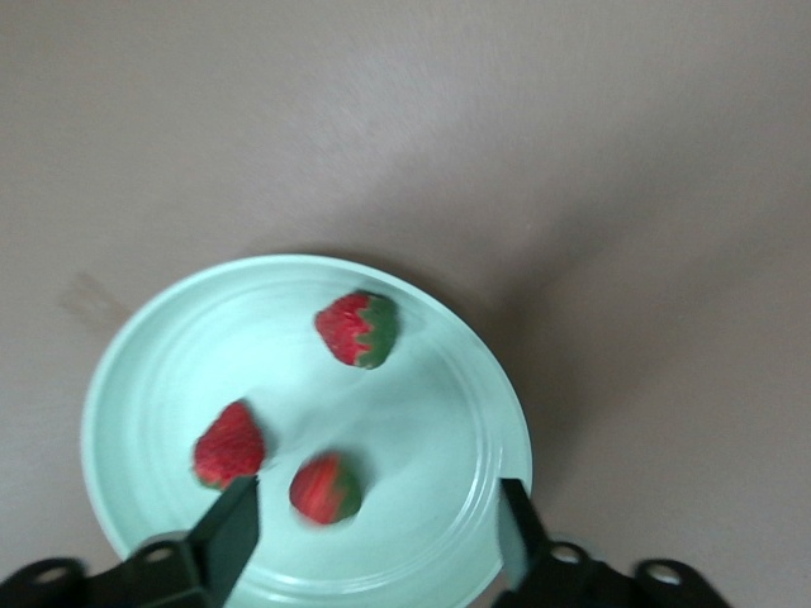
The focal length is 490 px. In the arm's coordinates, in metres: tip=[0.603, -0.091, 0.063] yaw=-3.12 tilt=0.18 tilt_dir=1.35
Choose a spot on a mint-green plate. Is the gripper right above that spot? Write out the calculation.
Mint-green plate: at (435, 424)
Spot straight below the gripper: (392, 407)
Error right in the picture ≈ 0.020 m
Error up in the picture ≈ -0.008 m
Picture right, in the arm's axes = (cos(yaw), sin(yaw)) = (cos(-3.12), sin(-3.12)) = (-1.000, -0.022)
Picture up, in the arm's axes = (-sin(yaw), cos(yaw)) = (0.022, -1.000)
Move = error right × picture right + error up × picture up = 0.020 × (-1.000, -0.022) + (-0.008) × (0.022, -1.000) = (-0.020, 0.008) m
New position = tip + move = (0.603, -0.091) + (-0.020, 0.008) = (0.583, -0.083) m
Length of the move = √((-0.020)² + 0.008²) = 0.022 m
Lined up (within 0.02 m)? 0.022 ≥ 0.02, so no
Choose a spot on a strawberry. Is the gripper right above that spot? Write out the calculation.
Strawberry: at (229, 450)
Spot straight below the gripper: (392, 407)
Error right in the picture ≈ -0.070 m
Error up in the picture ≈ -0.010 m
Picture right, in the arm's axes = (cos(yaw), sin(yaw)) = (cos(-3.12), sin(-3.12)) = (-1.000, -0.022)
Picture up, in the arm's axes = (-sin(yaw), cos(yaw)) = (0.022, -1.000)
Move = error right × picture right + error up × picture up = -0.070 × (-1.000, -0.022) + (-0.010) × (0.022, -1.000) = (0.070, 0.012) m
New position = tip + move = (0.603, -0.091) + (0.070, 0.012) = (0.673, -0.079) m
Length of the move = √(0.070² + 0.012²) = 0.071 m
Lined up (within 0.02 m)? 0.071 ≥ 0.02, so no
